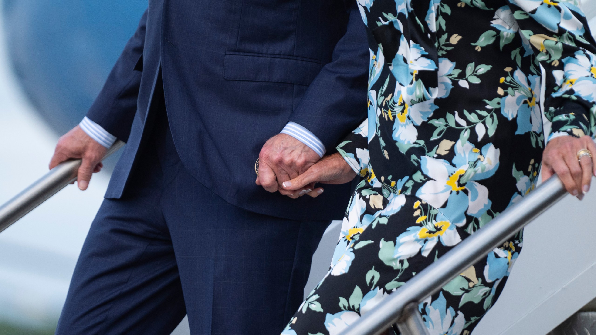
* **depth offset point 114,129 relative to the shirt cuff at 304,137:** 1 ft
* **less depth (point 454,130 vs the suit jacket pocket flap):** Point 454,130
* **point-to-point distance point 454,130–the shirt cuff at 304,137:** 1 ft
